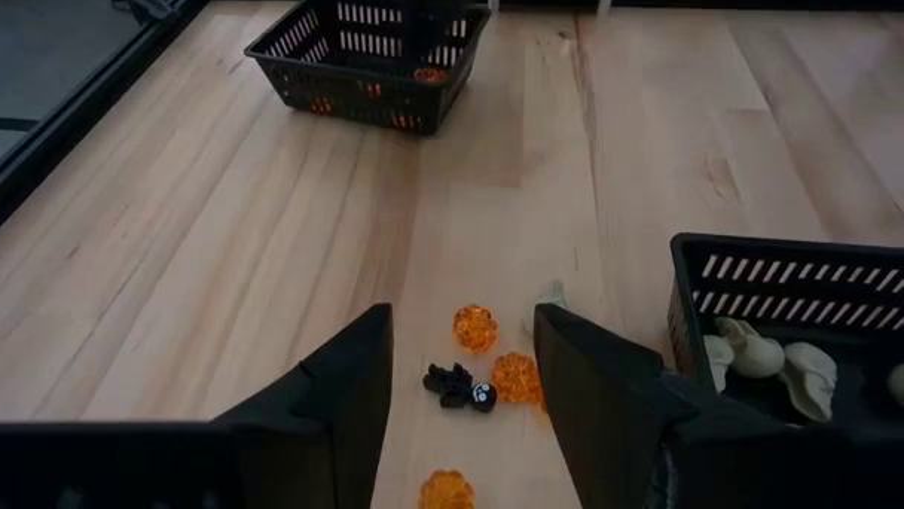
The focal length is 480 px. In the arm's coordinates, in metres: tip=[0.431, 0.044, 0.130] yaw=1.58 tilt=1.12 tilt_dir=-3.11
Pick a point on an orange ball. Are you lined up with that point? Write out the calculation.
Orange ball: pixel (476, 325)
Where the gripper would land if it went straight down: (472, 496)
Error right in the image ≈ 0.007 m
Error up in the image ≈ 0.080 m
Image right, in the arm's axes = (cos(yaw), sin(yaw)) = (cos(1.58), sin(1.58)) = (-0.009, 1.000)
Image up, in the arm's axes = (-sin(yaw), cos(yaw)) = (-1.000, -0.009)
Move = error right × image right + error up × image up = 0.007 × (-0.009, 1.000) + 0.080 × (-1.000, -0.009) = (-0.080, 0.006) m
New position = tip + move = (0.431, 0.044) + (-0.080, 0.006) = (0.351, 0.050) m
Length of the move = √((-0.080)² + 0.006²) = 0.080 m
Lined up (within 0.02 m)? 0.080 ≥ 0.02, so no
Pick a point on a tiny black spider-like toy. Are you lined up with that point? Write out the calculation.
Tiny black spider-like toy: pixel (449, 383)
Where the gripper would land if it went straight down: (472, 496)
Error right in the image ≈ -0.008 m
Error up in the image ≈ 0.048 m
Image right, in the arm's axes = (cos(yaw), sin(yaw)) = (cos(1.58), sin(1.58)) = (-0.009, 1.000)
Image up, in the arm's axes = (-sin(yaw), cos(yaw)) = (-1.000, -0.009)
Move = error right × image right + error up × image up = -0.008 × (-0.009, 1.000) + 0.048 × (-1.000, -0.009) = (-0.048, -0.008) m
New position = tip + move = (0.431, 0.044) + (-0.048, -0.008) = (0.383, 0.036) m
Length of the move = √((-0.048)² + (-0.008)²) = 0.049 m
Lined up (within 0.02 m)? 0.049 ≥ 0.02, so no
